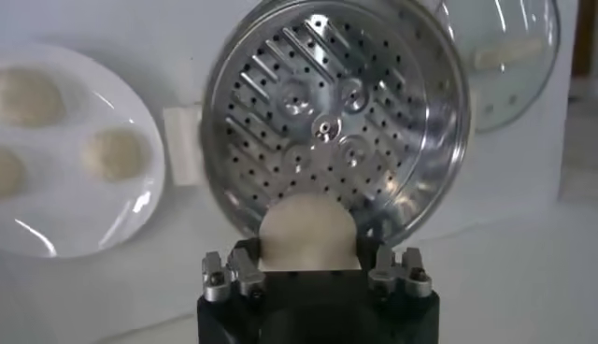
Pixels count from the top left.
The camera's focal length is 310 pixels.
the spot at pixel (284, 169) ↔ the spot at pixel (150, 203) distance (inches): 10
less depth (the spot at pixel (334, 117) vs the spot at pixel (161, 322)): spot at pixel (334, 117)
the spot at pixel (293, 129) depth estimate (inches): 15
